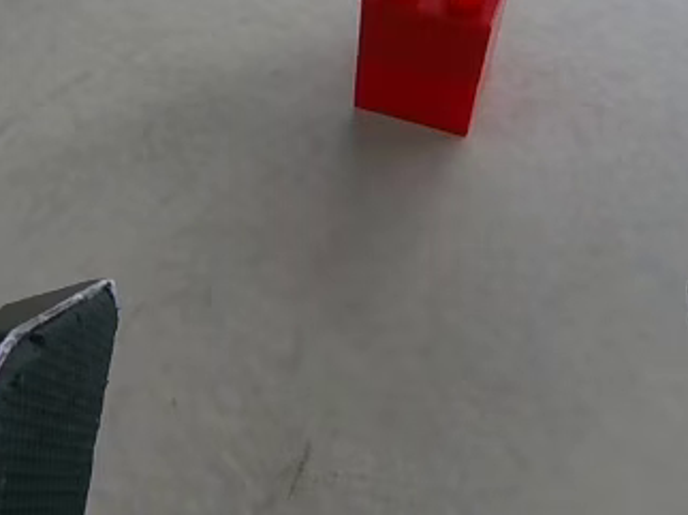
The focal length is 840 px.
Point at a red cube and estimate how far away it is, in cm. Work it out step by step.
Position in the image: (434, 26)
Edges: (359, 4), (493, 41)
Size in the image = √((493 − 359)² + (41 − 4)²) = 139 px
Actual size ≈ 3.1 cm
Depth = focal length × actual size ÷ size in the image = 840 × 3.1 ÷ 139 = 18.7 cm
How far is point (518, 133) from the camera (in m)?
0.21
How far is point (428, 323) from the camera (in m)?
0.18
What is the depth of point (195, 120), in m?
0.21
